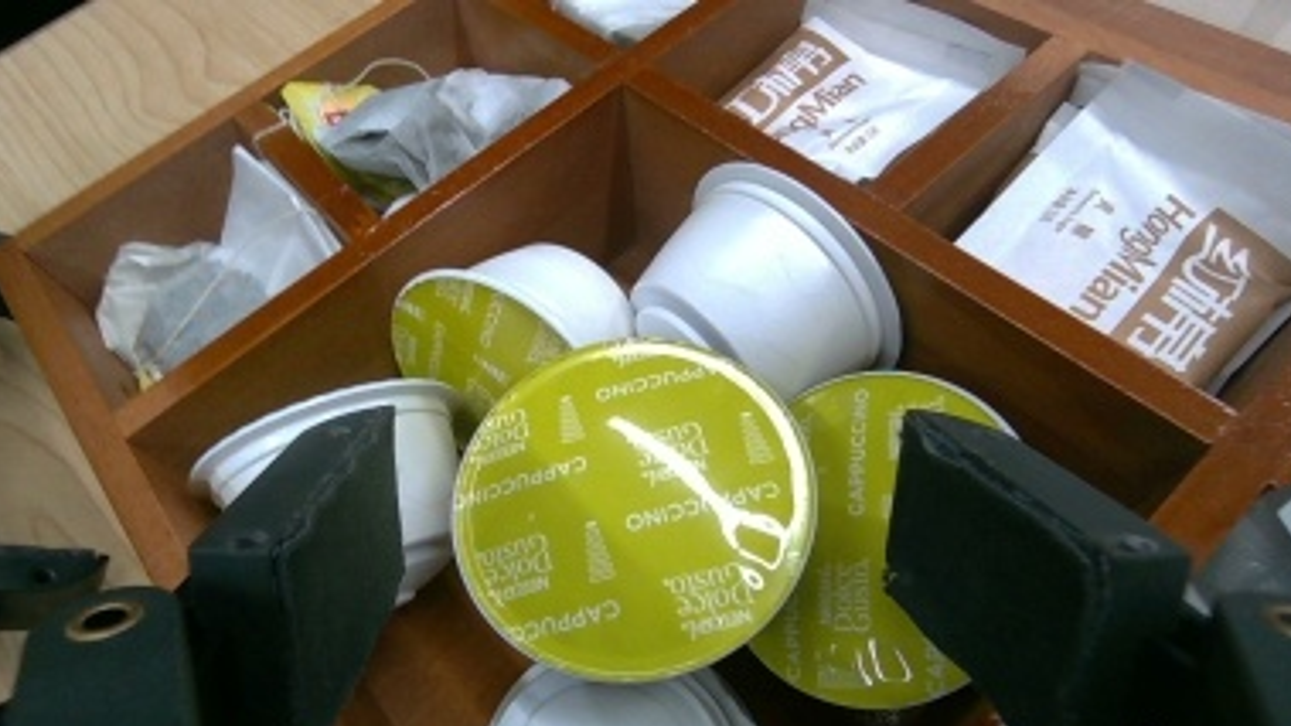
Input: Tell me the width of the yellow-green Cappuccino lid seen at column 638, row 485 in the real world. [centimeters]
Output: 5.2 centimetres
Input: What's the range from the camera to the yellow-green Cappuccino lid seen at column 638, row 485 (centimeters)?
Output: 10.6 centimetres
